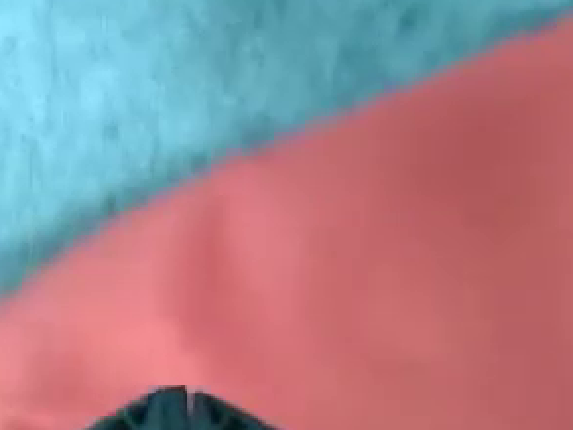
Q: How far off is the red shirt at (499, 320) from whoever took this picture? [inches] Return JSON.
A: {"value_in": 7.9}
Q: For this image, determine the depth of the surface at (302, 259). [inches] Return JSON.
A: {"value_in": 7.9}
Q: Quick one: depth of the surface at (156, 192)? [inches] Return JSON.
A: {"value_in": 8.0}
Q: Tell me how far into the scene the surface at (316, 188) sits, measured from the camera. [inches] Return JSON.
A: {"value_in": 7.9}
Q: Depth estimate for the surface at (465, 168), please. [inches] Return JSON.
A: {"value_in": 7.8}
